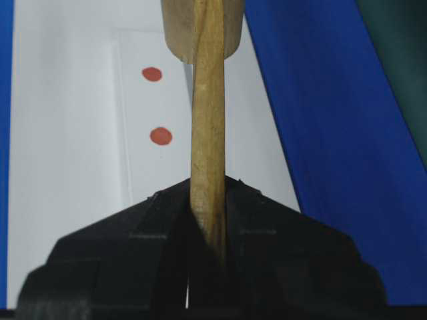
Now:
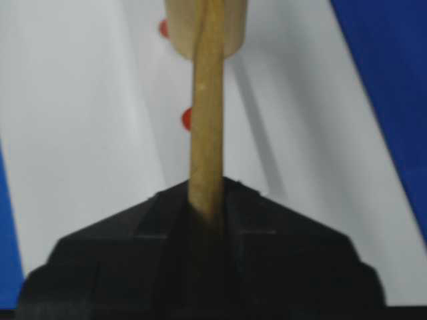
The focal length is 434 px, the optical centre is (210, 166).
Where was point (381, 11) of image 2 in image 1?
[320, 146]
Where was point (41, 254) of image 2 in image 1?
hidden
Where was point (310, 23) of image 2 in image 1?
[267, 146]
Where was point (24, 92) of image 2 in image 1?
[38, 162]
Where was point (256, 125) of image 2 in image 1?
hidden
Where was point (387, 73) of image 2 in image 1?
[320, 193]
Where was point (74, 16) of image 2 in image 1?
[88, 111]
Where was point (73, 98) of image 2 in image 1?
[76, 173]
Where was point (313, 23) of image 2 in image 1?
[269, 147]
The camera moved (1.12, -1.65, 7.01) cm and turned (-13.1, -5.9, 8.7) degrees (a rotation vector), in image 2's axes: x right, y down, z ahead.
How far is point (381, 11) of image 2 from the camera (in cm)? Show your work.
Same point in image 1: (320, 146)
Lens distortion: small
Corrected for the turn = (320, 146) rotated by (13.1, 5.9, -8.7) degrees = (362, 20)
Shift in x = 362 - 381 = -19 px
Pixels from centre = 362 - 210 = 152 px
Depth = (focal length * move right - pixels from centre * move ahead) / shift = (434 * 1.12 - 152 * 7.01) / (-19) = (486.08 - 1065.52) / (-19) = -579.44 / (-19) = 30.5 cm
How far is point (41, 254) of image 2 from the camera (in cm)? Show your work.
Same point in image 1: hidden, so can't triangulate
Estimated depth: about 23.7 cm
